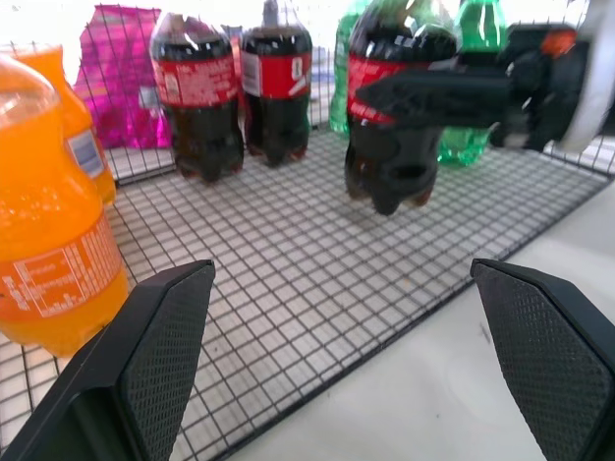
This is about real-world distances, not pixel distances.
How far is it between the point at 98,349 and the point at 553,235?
30.4 cm

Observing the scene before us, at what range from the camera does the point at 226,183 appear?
0.343m

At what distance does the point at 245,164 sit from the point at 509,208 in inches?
9.21

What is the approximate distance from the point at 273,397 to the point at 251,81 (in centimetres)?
24.5

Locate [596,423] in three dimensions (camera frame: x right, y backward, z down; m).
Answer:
(0.046, -0.060, 0.031)

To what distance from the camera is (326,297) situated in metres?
0.232

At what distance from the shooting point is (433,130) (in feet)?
0.705

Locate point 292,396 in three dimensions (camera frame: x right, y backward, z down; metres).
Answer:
(-0.007, -0.179, 0.077)

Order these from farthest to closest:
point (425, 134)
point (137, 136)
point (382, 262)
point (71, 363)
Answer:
point (137, 136), point (382, 262), point (425, 134), point (71, 363)

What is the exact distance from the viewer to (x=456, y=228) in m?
0.287

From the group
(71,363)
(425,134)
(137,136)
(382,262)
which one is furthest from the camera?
(137,136)

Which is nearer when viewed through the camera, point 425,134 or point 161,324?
point 161,324

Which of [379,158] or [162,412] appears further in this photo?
[379,158]

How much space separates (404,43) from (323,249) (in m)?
0.135

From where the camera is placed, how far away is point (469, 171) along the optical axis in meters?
0.363

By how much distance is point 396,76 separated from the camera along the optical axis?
0.628ft

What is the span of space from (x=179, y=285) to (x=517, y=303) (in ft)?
0.236

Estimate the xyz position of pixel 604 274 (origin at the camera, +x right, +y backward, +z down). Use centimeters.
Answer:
(19.1, -24.6, 2.9)

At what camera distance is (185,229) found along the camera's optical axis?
28.8 cm

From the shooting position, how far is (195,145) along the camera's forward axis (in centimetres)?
31.5

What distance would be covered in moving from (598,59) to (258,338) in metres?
0.204

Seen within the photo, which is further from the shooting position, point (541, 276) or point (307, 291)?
point (307, 291)

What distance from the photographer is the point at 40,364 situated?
19.6cm
